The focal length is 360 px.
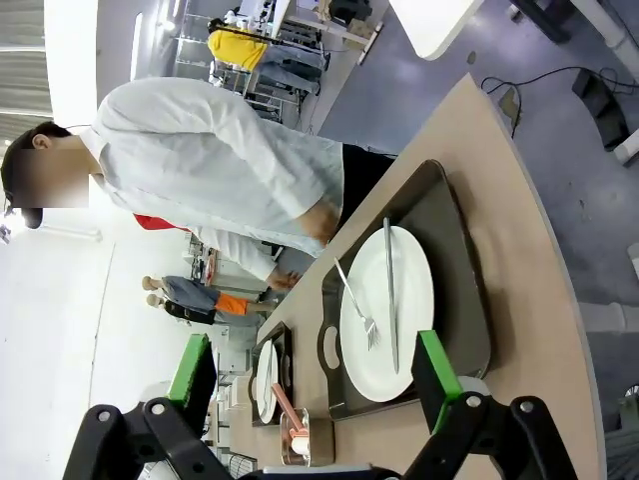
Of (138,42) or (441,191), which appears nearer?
(441,191)

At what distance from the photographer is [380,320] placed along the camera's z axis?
537mm

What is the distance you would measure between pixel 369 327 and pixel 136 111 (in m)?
0.627

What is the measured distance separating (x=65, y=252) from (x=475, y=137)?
6071 mm

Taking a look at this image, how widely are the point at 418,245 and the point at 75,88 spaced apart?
4.144 m

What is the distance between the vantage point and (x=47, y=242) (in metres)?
4.636

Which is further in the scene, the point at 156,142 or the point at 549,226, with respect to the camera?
the point at 156,142

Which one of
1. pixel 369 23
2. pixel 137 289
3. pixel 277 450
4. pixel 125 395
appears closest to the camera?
pixel 277 450

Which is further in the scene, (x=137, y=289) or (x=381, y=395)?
(x=137, y=289)

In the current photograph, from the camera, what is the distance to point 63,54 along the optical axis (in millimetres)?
2558

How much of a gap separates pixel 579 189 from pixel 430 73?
1209 mm

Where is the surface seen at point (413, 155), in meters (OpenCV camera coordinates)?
(0.149, -0.147, 0.553)

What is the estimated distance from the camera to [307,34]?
3.566 meters

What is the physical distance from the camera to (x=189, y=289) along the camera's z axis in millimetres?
3763

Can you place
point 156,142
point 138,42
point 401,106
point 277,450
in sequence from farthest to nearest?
point 138,42
point 401,106
point 277,450
point 156,142

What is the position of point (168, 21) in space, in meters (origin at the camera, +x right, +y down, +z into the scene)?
(-2.150, -3.194, 4.102)

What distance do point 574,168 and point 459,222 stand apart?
1.008 m

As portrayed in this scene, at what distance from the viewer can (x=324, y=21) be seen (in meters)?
2.644

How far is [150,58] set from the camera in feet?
14.113

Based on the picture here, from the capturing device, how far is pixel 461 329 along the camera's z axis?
1.284 feet

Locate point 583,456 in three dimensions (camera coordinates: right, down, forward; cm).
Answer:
(22.2, 17.5, 20.9)

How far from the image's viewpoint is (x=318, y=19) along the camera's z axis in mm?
2732

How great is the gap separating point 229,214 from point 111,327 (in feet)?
16.715
